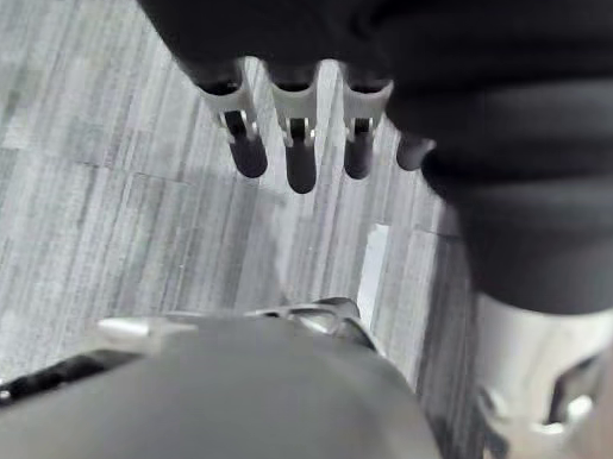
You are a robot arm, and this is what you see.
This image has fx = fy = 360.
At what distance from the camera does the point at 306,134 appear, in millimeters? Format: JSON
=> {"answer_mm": 157}
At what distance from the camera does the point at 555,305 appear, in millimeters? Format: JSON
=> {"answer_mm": 59}
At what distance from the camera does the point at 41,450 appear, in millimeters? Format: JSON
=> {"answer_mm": 103}
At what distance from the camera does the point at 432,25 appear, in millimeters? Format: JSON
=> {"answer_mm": 52}
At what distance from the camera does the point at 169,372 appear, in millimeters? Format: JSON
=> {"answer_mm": 139}
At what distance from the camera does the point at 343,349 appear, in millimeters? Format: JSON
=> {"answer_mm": 186}
